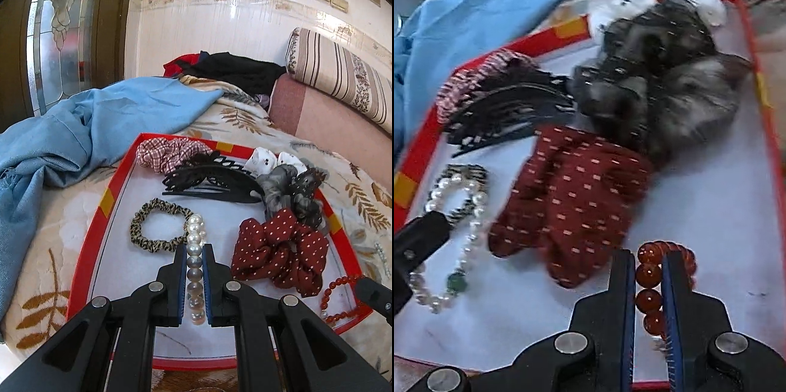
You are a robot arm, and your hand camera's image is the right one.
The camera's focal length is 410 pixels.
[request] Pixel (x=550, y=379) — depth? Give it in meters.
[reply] 0.073
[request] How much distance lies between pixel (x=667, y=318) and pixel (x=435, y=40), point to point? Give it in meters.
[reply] 0.486
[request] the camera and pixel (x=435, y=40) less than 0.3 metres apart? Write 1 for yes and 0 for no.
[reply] 0
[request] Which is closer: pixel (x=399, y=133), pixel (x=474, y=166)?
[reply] pixel (x=474, y=166)
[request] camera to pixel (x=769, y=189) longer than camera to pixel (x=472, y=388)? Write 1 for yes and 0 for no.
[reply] 1
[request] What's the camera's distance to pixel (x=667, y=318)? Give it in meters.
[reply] 0.095
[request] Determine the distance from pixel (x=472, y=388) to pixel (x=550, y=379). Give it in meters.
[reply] 0.018
